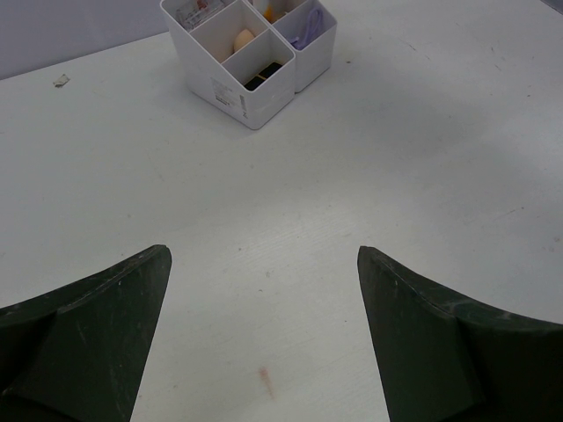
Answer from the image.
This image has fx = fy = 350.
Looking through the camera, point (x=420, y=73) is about 53.1 centimetres away.
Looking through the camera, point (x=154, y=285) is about 13.3 centimetres away.
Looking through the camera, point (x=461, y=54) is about 54.8 centimetres away.
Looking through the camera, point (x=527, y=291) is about 36.0 centimetres away.
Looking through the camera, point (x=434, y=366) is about 7.7 centimetres away.
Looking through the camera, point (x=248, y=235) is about 41.0 centimetres away.
